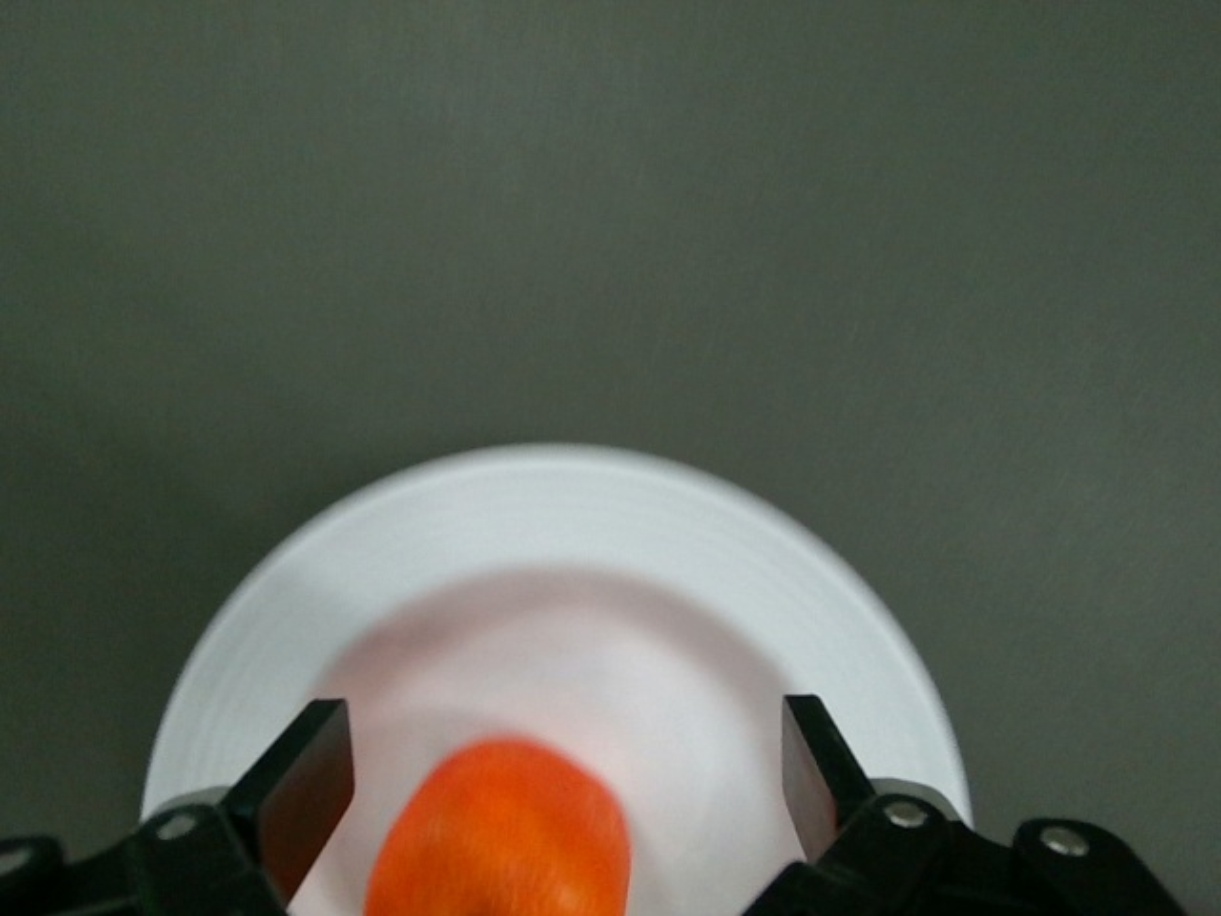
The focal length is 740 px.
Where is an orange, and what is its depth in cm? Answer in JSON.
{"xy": [500, 832], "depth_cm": 17.1}
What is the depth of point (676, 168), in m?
0.23
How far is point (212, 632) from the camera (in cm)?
20.4
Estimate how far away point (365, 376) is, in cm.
22.9
